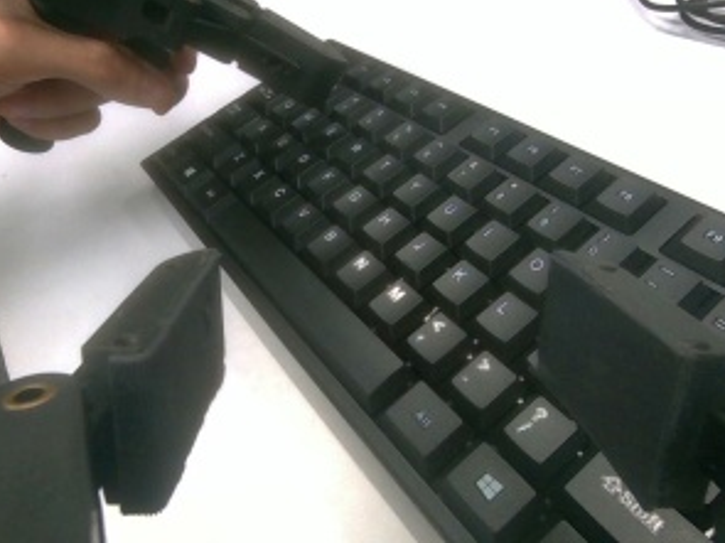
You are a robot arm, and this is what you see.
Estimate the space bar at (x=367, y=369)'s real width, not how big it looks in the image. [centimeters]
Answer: 1.8cm
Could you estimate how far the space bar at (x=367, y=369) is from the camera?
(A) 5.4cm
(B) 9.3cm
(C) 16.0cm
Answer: C
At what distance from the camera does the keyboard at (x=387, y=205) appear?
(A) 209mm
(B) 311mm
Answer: A
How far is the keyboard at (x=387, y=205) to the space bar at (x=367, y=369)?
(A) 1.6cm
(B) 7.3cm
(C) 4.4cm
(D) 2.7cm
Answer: B
